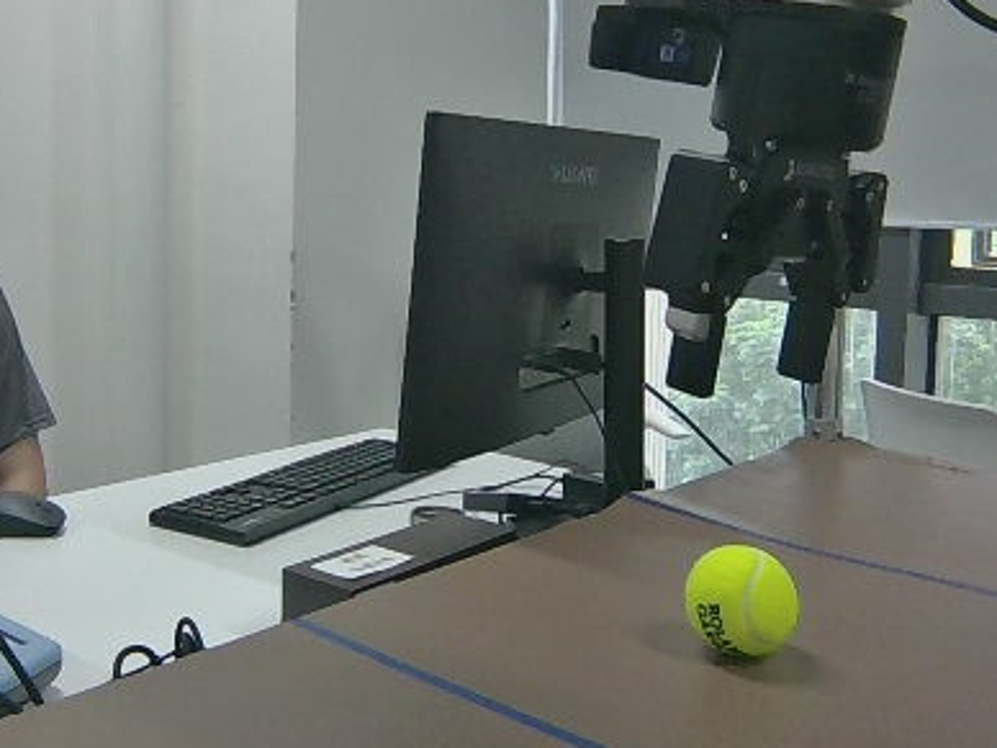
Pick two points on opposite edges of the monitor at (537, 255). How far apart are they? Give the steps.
Actual size ≈ 31.2 cm
Endpoints: (520, 440), (549, 128)
Apparent size = √((549 − 520)² + (440 − 128)²) = 313 px
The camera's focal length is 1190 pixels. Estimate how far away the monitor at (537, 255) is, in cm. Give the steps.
Distance = focal length × actual size / apparent size = 1190 × 31.2 / 313 = 118.6 cm
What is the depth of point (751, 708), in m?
0.671
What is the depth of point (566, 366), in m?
1.252
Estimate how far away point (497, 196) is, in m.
1.105
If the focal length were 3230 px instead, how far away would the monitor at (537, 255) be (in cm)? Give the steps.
Distance = focal length × actual size / apparent size = 3230 × 31.2 / 313 = 322.0 cm
